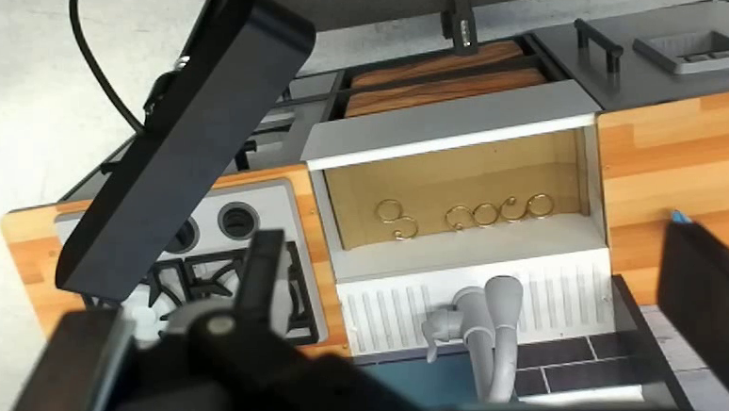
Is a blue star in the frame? No
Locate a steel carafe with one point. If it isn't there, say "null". null
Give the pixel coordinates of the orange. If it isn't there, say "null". null
Work out how far the surface at column 141, row 238 is from the camera's viewpoint. A rough figure will do. 338mm
Out of the surface at column 388, row 96 and the surface at column 490, row 310, which one is the farther away? The surface at column 388, row 96
